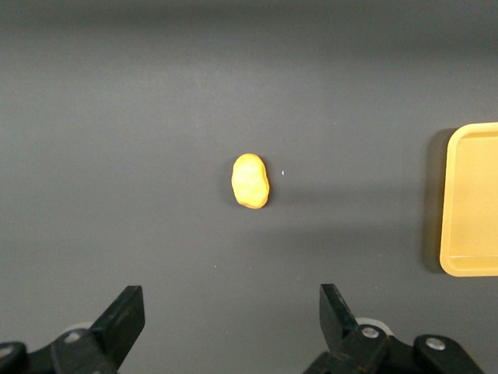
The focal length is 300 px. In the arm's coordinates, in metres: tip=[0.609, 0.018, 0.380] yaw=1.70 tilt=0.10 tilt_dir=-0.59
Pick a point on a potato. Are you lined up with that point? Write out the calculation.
Potato: pixel (250, 181)
Spot straight below the gripper: (258, 195)
Gap right in the picture ≈ -0.012 m
Gap up in the picture ≈ 0.023 m
Picture right, in the arm's axes = (cos(yaw), sin(yaw)) = (cos(1.70), sin(1.70)) = (-0.129, 0.992)
Picture up, in the arm's axes = (-sin(yaw), cos(yaw)) = (-0.992, -0.129)
Move = gap right × picture right + gap up × picture up = -0.012 × (-0.129, 0.992) + 0.023 × (-0.992, -0.129) = (-0.021, -0.015) m
Target = tip + move = (0.609, 0.018) + (-0.021, -0.015) = (0.588, 0.003) m
Distance to move = √((-0.021)² + (-0.015)²) = 0.026 m
Lined up (within 0.02 m)? 0.026 ≥ 0.02, so no
